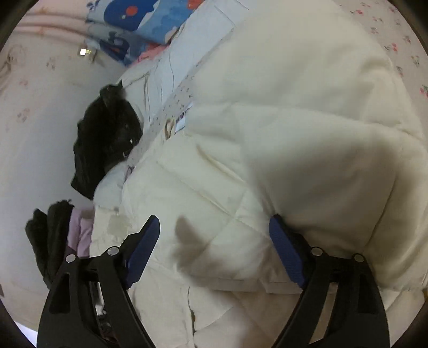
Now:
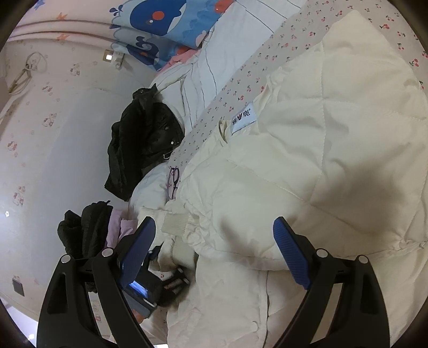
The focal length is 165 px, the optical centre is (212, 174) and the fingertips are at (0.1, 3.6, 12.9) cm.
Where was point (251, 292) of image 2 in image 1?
[177, 304]
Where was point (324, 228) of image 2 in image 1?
[251, 245]
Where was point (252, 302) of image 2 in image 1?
[179, 315]
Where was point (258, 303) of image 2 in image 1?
[183, 317]
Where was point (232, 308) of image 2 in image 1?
[166, 316]
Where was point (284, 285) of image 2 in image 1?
[207, 302]
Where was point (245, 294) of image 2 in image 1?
[172, 306]
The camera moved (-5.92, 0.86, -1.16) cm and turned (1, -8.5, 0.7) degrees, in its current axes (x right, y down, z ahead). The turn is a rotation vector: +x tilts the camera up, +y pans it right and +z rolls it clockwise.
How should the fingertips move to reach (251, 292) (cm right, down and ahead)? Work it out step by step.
Match in image 1: (177, 304)
Lens distortion: too large to triangulate
Depth ≈ 15.1 cm
Right of the camera ≈ 4.5 cm
Down from the camera ≈ 13.6 cm
From the fingertips = (right, down, depth) - fingertips = (4.5, 13.6, 15.1) - (0.1, 3.6, 12.9) = (4.4, 10.0, 2.2) cm
If I closed now, would that point be between the fingertips? no
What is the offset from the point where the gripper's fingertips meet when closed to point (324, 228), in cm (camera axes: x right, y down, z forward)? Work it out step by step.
Match in image 1: (251, 245)
Lens distortion: too large to triangulate
Depth ≈ 11.4 cm
Right of the camera ≈ 9.7 cm
Down from the camera ≈ 4.7 cm
From the fingertips = (right, down, depth) - fingertips = (9.7, 4.7, 11.4) - (0.1, 3.6, 12.9) = (9.6, 1.1, -1.5) cm
If I closed now, would that point be between the fingertips? no
